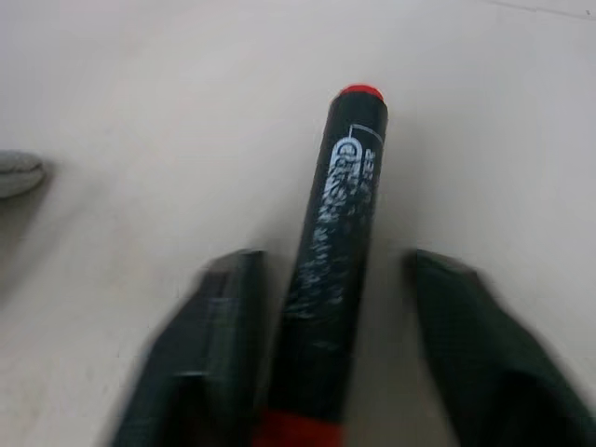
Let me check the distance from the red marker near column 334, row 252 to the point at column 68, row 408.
7.0cm.
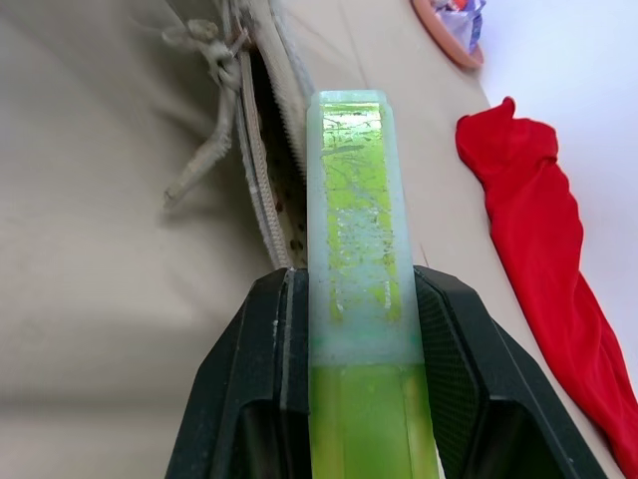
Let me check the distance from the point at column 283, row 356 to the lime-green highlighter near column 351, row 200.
4.5cm.
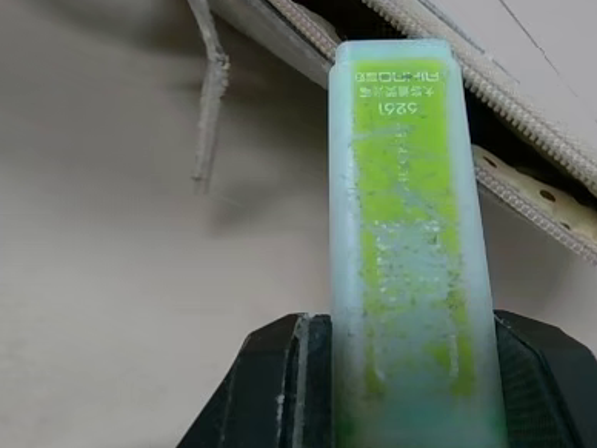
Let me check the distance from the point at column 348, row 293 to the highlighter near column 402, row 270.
0.9cm.
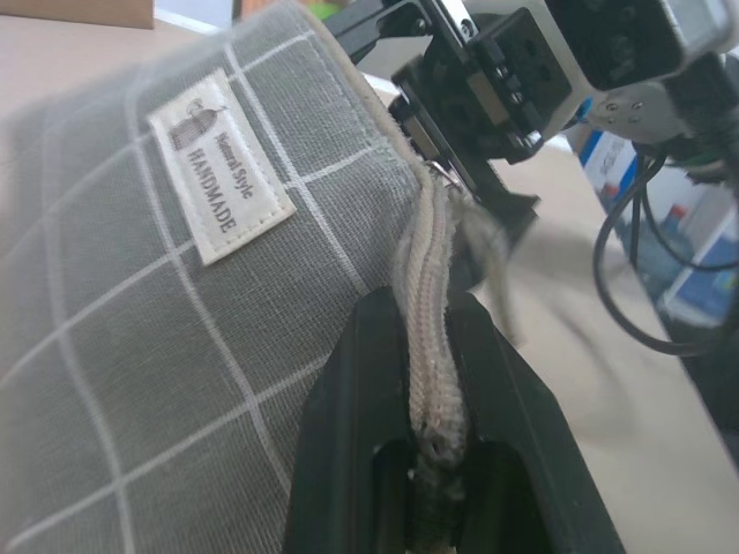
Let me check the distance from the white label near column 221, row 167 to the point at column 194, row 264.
2.6cm.
